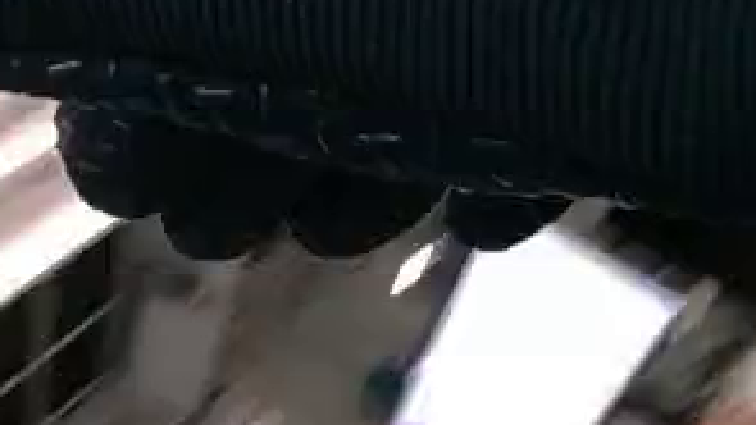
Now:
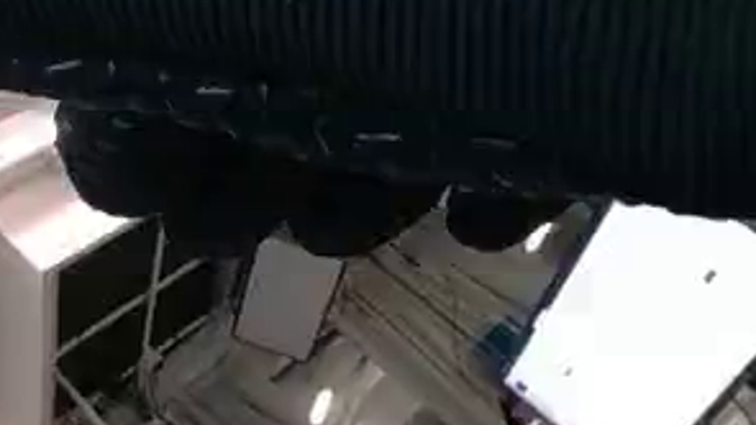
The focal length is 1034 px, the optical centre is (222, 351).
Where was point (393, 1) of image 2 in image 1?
on the gripper
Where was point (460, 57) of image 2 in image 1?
on the gripper
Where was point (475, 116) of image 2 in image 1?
on the gripper
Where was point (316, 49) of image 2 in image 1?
on the gripper
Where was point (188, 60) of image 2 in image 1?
on the gripper
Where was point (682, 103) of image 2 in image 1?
on the gripper
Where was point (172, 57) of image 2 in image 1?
on the gripper
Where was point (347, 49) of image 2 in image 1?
on the gripper
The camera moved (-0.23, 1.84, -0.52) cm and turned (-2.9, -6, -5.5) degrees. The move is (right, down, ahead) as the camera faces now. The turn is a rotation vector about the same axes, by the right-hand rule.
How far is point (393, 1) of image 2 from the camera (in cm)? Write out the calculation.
In image 1: it moves with the camera, so can't triangulate
Depth ≈ 6.1 cm
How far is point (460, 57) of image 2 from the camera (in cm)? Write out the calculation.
In image 1: it moves with the camera, so can't triangulate
Depth ≈ 6.1 cm
